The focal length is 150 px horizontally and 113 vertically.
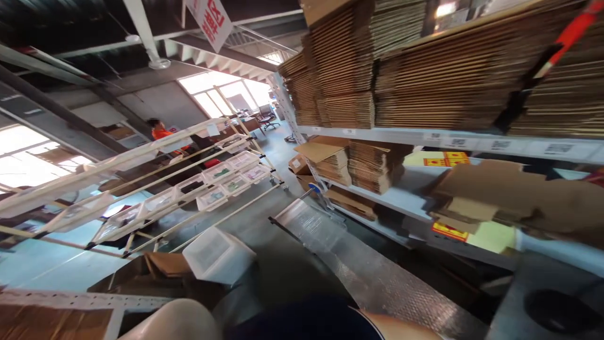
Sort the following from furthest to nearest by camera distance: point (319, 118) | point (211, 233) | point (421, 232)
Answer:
1. point (211, 233)
2. point (421, 232)
3. point (319, 118)

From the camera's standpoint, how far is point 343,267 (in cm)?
80.2

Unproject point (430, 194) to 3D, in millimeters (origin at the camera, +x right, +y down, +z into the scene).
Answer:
(614, 154, 787)

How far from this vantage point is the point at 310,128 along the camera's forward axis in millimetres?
764

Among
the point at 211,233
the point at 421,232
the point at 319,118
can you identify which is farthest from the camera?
the point at 211,233

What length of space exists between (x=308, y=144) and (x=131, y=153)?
142.7 cm

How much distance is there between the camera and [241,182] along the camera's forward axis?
1.840m

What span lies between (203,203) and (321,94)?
2.020 m

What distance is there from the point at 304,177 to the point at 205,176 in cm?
111.5

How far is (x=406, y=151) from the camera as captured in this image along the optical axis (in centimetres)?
71.3

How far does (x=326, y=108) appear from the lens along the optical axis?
1.868 feet

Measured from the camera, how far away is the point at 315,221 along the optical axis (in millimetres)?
1040

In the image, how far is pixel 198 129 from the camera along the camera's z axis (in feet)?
3.670

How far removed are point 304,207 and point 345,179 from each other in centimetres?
43.8

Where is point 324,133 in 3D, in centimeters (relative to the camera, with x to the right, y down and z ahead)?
(10.5, -23.4, 72.4)

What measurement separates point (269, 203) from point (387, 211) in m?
1.272

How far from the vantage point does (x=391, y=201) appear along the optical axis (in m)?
0.830

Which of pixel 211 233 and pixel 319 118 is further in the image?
pixel 211 233

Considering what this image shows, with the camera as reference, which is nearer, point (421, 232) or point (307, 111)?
point (307, 111)

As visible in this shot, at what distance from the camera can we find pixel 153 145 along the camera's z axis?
108.8 centimetres

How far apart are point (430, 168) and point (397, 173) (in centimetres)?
25.8

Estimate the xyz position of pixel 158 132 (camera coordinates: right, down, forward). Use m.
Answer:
(-2.712, -0.946, 2.541)
